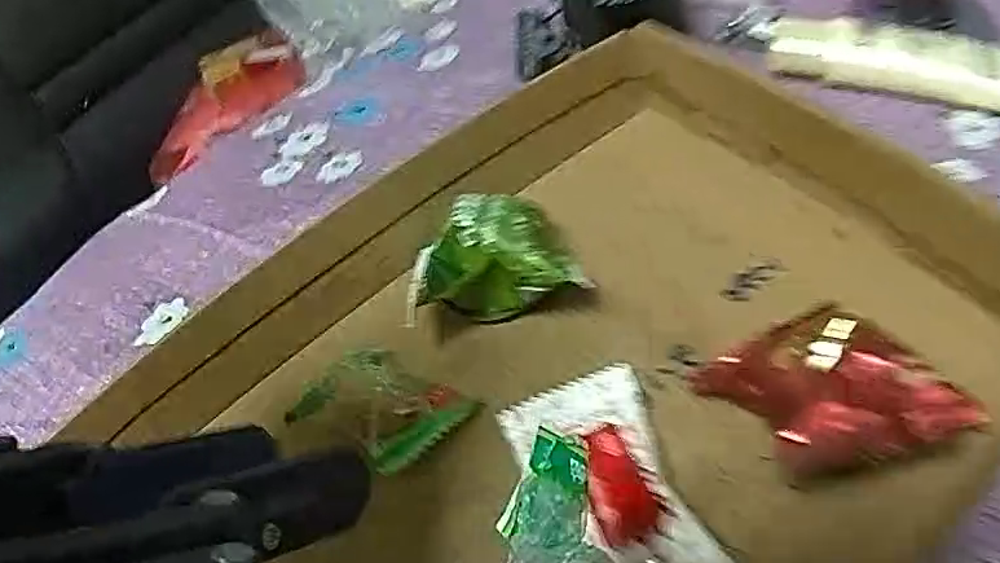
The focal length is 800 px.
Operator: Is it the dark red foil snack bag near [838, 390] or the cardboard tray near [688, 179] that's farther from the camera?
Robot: cardboard tray
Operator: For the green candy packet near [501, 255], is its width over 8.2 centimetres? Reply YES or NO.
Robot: NO
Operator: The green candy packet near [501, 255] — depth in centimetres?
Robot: 23.1
